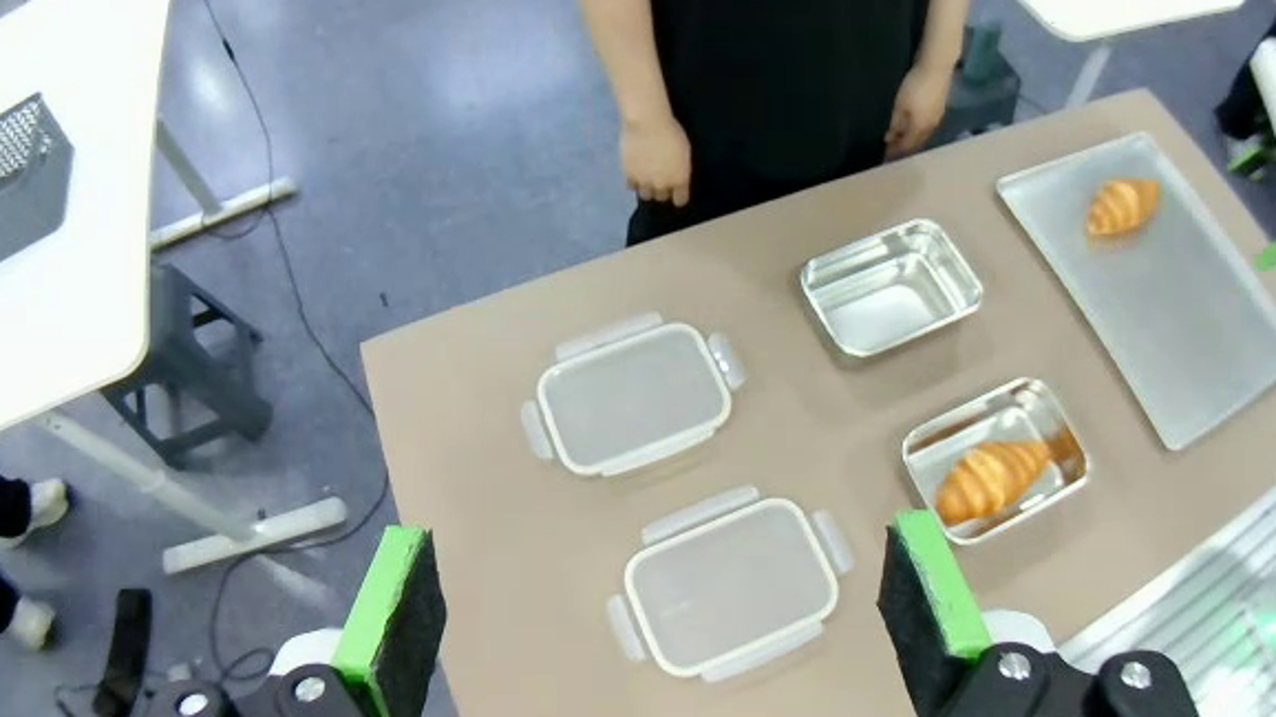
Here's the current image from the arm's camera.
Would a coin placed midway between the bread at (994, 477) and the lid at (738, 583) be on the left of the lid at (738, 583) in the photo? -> No
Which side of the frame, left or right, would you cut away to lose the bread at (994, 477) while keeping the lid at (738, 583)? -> Right
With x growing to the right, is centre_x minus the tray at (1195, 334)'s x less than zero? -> Yes
